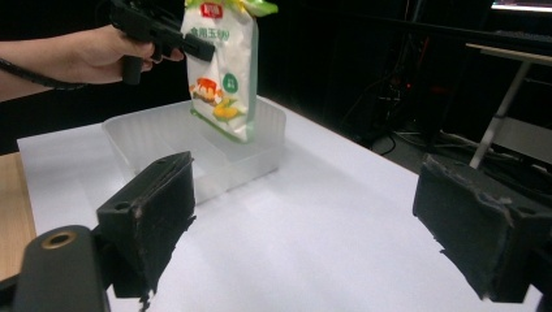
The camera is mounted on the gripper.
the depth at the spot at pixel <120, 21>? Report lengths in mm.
Depth: 345mm.
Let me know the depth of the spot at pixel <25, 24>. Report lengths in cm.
I'd say 80.9cm.
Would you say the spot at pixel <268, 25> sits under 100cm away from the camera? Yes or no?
no
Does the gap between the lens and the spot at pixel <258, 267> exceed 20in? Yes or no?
no
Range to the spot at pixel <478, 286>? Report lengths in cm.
Somewhere near 7.2cm.
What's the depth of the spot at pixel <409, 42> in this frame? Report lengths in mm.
That's 1741mm.
